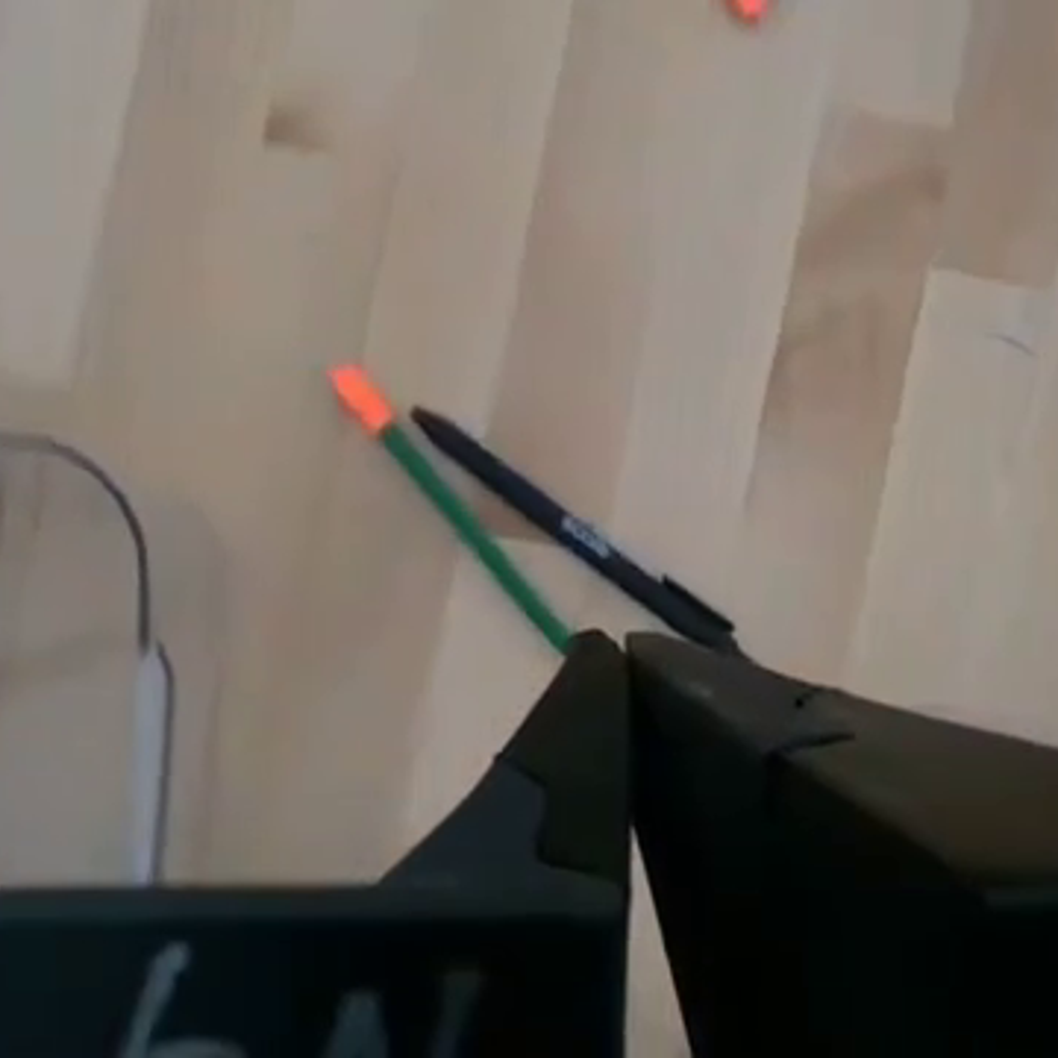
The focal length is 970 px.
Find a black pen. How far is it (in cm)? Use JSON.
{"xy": [659, 592], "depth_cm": 32.7}
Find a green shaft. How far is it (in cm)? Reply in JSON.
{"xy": [471, 530], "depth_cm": 32.9}
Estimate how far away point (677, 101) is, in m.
0.336
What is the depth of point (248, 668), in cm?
32.5
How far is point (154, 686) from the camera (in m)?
0.322
